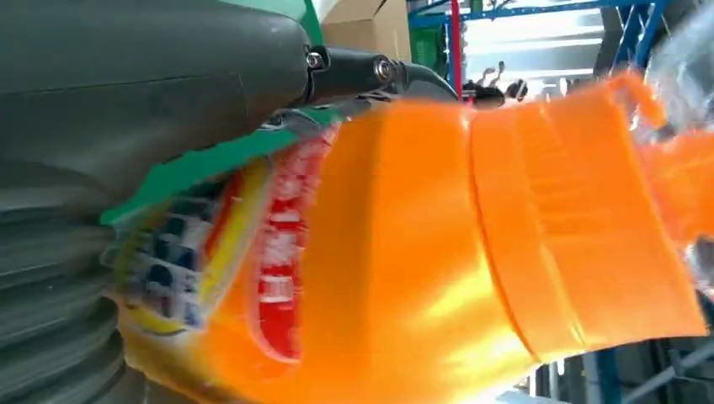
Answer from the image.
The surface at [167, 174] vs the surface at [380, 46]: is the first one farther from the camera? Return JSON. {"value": false}
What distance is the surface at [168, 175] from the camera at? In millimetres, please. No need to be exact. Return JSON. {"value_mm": 394}
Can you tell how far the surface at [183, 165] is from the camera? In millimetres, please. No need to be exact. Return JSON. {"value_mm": 410}
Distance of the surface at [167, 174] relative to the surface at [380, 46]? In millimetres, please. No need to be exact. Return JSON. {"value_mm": 456}
